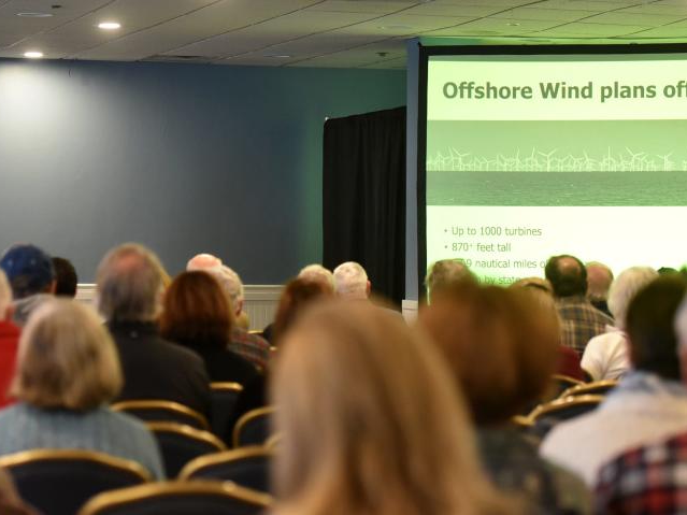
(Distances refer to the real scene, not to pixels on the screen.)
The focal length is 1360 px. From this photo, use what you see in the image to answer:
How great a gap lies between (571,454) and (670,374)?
0.28 m

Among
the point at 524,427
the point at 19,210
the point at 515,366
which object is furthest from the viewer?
the point at 19,210

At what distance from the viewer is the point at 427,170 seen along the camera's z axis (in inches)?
448

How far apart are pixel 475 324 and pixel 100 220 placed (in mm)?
11318

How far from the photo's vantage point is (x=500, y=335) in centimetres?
219

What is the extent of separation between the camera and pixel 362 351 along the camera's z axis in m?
1.51

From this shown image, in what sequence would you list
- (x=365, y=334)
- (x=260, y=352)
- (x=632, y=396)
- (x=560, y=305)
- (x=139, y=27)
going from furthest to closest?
(x=139, y=27), (x=560, y=305), (x=260, y=352), (x=632, y=396), (x=365, y=334)

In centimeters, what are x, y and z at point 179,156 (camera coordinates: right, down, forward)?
(-162, -100, 1345)

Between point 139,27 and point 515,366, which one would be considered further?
point 139,27

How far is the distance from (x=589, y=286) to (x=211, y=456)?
5057mm

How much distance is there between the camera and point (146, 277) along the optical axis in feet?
15.0

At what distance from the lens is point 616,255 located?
1126 cm

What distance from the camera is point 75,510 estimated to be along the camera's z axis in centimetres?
299

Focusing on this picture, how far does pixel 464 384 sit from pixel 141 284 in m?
2.51

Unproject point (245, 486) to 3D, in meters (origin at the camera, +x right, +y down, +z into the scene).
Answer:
(-0.22, 0.52, 3.11)

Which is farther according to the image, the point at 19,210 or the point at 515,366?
the point at 19,210

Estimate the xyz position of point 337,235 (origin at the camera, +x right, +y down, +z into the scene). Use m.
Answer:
(-0.06, -0.22, 13.74)

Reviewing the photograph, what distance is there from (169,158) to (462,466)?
39.6ft

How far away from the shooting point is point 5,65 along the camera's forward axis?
42.3ft

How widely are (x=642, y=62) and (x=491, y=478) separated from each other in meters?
9.45

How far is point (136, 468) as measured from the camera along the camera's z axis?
2959 mm

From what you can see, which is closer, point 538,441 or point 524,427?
point 538,441

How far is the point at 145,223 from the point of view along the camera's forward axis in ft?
43.8
